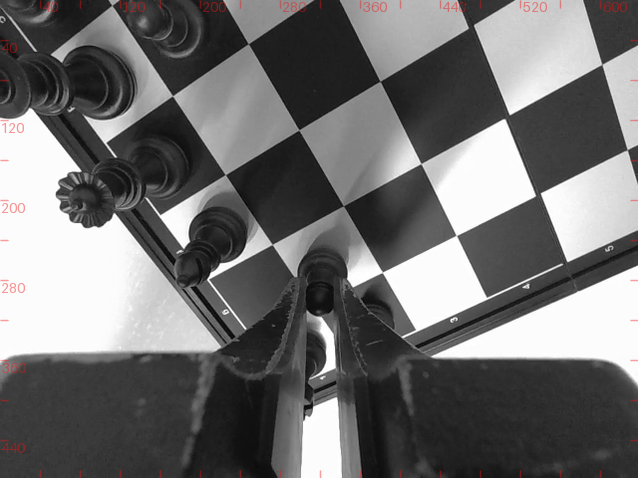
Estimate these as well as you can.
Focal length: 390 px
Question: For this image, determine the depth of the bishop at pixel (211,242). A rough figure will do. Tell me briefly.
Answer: Maybe 15 centimetres.

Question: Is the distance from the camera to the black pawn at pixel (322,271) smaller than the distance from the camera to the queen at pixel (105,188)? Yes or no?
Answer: no

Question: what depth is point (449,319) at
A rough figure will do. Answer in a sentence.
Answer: I'd say 18 centimetres.

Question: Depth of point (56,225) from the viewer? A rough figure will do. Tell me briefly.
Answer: 19 centimetres from the camera.

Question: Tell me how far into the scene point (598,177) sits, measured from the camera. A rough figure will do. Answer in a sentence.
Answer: The depth is 16 centimetres.

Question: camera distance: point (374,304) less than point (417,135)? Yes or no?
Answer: no

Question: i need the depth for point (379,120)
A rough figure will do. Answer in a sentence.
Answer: It's roughly 15 centimetres from the lens.

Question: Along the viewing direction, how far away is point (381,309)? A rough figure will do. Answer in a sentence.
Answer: Point (381,309) sits about 18 centimetres away.

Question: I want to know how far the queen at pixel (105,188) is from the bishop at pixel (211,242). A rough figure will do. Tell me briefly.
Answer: Close to 5 centimetres.

